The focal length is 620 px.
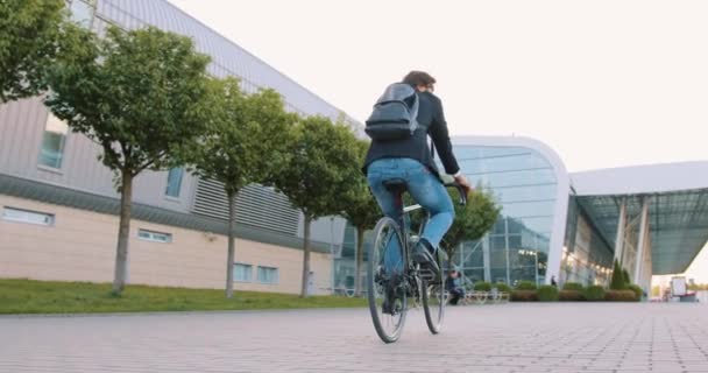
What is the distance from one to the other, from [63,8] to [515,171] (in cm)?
3361

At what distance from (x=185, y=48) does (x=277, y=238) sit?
2290cm

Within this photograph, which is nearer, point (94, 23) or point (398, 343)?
point (398, 343)

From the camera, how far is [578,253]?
4753 cm

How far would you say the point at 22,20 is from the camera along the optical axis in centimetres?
1074

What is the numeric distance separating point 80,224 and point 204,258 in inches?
313

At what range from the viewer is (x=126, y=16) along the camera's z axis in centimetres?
2450

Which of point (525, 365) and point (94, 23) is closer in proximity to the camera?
point (525, 365)

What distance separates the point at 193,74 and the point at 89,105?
2624mm

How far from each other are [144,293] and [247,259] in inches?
648

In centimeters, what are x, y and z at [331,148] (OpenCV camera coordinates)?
(-85, -142, 2320)

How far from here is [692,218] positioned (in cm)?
5562

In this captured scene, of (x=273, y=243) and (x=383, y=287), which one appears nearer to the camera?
(x=383, y=287)

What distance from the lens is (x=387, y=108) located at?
4.98 m

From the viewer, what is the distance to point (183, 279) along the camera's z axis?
2964 cm

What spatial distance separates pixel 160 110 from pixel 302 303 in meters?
6.95

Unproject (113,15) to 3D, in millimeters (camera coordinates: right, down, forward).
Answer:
(-9247, -6560, 23812)

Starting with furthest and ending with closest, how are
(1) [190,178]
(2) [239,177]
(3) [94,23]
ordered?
(1) [190,178], (3) [94,23], (2) [239,177]

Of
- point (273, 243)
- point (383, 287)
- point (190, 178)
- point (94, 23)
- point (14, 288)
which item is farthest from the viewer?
point (273, 243)

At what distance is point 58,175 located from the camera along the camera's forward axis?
22.5 m

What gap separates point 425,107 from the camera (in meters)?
5.28

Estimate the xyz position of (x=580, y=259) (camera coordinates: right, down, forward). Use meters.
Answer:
(17.75, 5.70, 48.53)

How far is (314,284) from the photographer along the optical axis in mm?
42594
